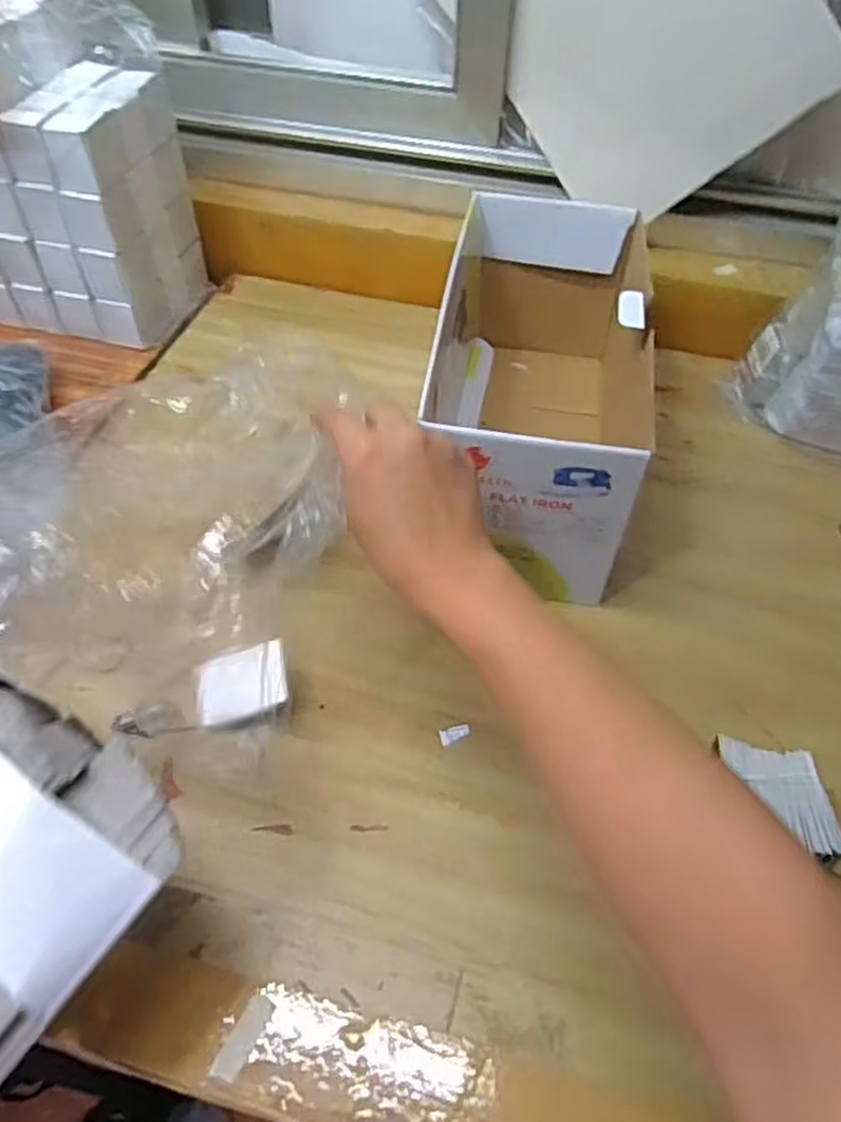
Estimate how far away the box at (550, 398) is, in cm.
53.5
